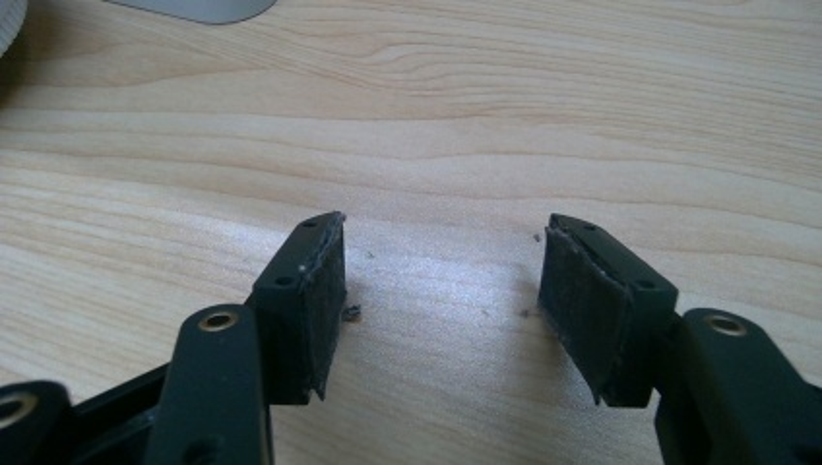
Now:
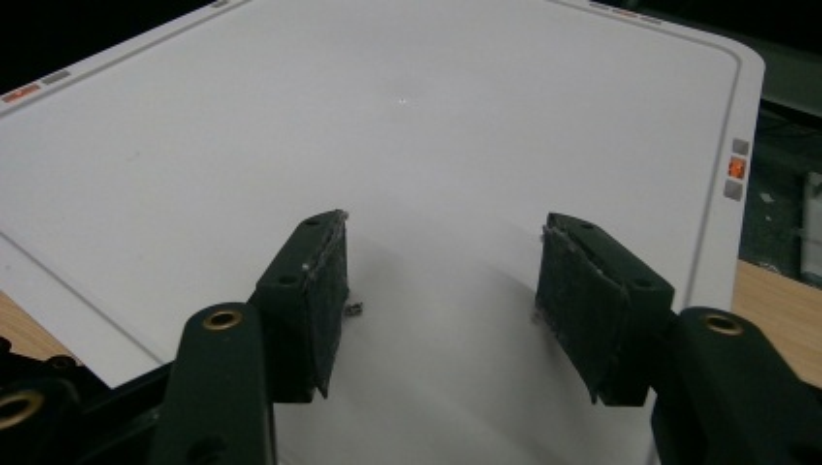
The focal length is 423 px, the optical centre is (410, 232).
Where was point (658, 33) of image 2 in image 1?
out of view
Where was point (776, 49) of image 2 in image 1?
out of view
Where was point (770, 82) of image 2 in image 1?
out of view
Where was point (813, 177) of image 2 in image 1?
out of view
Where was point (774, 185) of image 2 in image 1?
out of view
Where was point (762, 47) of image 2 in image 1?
out of view
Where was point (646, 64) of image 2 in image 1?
out of view
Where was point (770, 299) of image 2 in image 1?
out of view
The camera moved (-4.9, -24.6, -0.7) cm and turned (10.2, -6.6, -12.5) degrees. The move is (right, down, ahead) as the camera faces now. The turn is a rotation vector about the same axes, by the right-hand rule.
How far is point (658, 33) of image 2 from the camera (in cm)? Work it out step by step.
In image 1: out of view, so can't triangulate
Estimated depth ≈ 21.0 cm
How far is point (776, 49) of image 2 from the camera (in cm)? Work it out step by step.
In image 1: out of view, so can't triangulate
Estimated depth ≈ 130.0 cm
